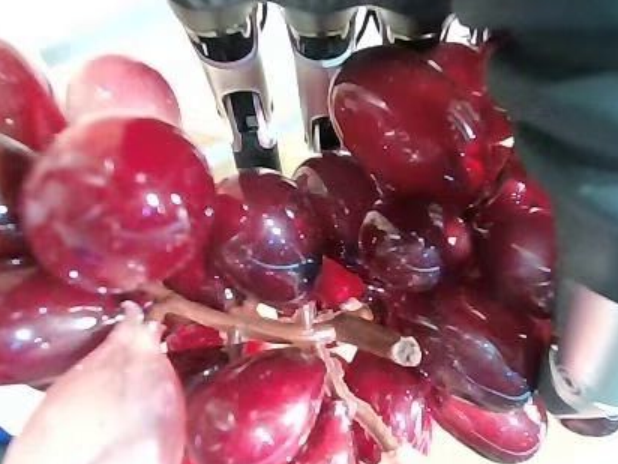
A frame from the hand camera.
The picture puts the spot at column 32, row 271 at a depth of 0.08 metres.
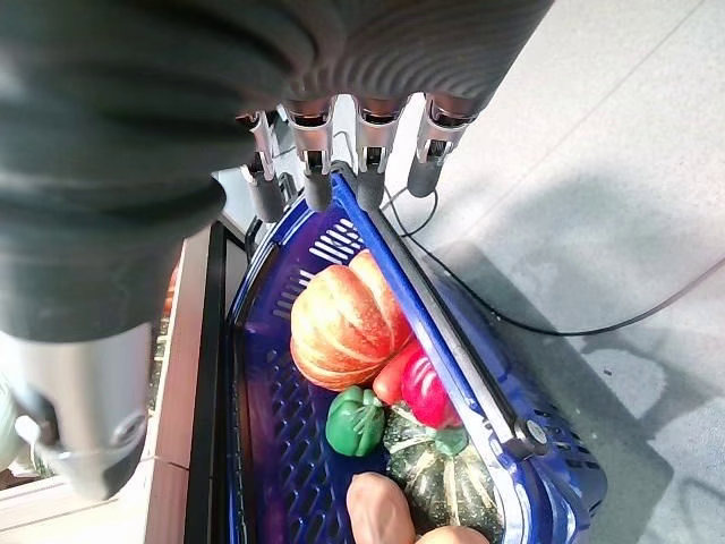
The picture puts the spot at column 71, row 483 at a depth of 0.07 metres.
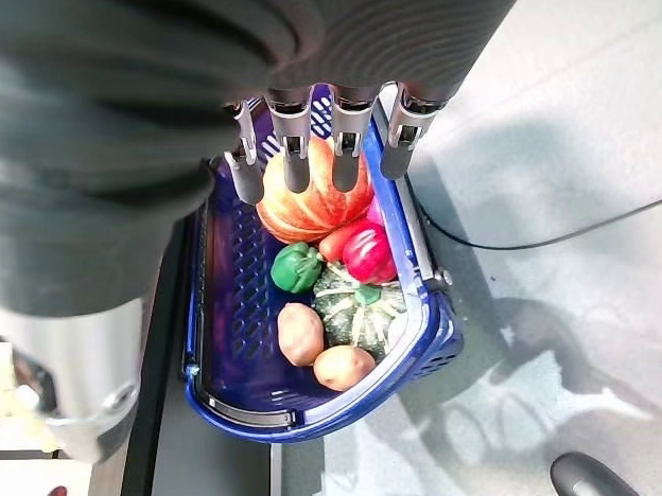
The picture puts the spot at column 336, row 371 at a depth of 0.43 metres.
